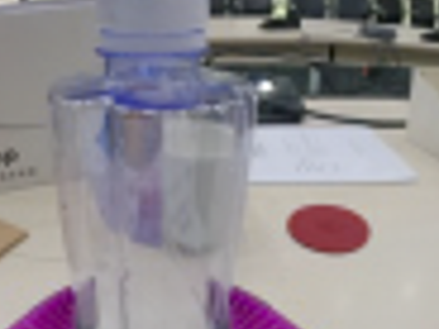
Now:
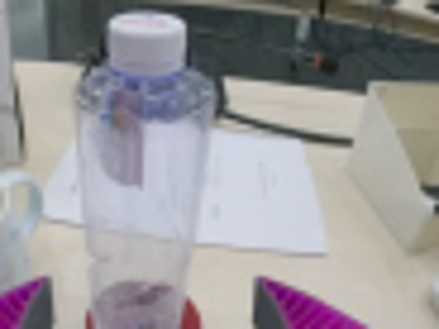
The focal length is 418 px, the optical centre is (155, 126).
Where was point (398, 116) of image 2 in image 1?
out of view
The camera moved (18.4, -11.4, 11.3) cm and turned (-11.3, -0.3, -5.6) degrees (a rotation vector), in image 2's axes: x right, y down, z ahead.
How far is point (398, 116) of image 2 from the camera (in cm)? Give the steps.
Same point in image 1: out of view, so can't triangulate
Depth ≈ 46.2 cm
